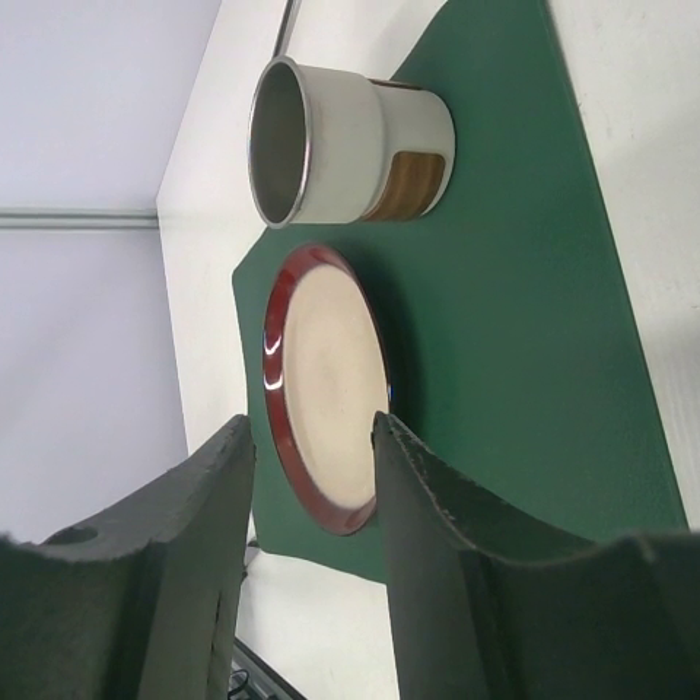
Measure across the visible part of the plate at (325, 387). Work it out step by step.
Actual size ≈ 19.5 cm
Edges: (312, 245), (341, 535)
Size in pixels = sqrt((341 - 312)^2 + (535 - 245)^2) = 291 px
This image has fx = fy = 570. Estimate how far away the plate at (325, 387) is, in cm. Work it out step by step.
Distance = focal length * actual size / size in pixels = 570 * 19.5 / 291 = 38.2 cm
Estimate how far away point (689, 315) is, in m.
0.184
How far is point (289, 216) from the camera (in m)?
0.261
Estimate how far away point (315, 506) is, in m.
0.423
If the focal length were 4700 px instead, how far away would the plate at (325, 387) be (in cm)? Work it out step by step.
Distance = focal length * actual size / size in pixels = 4700 * 19.5 / 291 = 314.9 cm
